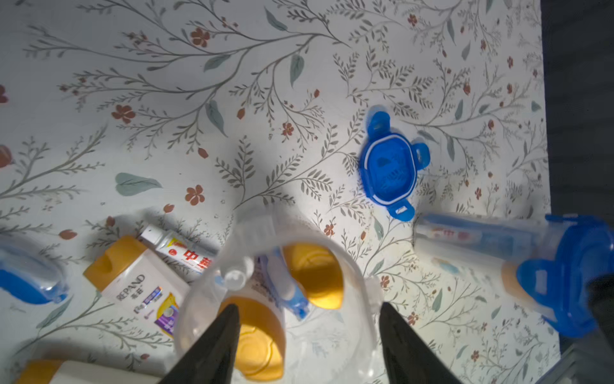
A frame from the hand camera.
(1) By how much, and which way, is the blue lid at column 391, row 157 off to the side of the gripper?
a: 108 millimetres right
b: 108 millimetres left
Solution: a
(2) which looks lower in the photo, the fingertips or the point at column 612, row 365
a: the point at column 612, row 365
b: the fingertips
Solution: a
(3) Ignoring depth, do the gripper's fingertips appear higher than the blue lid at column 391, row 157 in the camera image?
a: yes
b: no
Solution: b
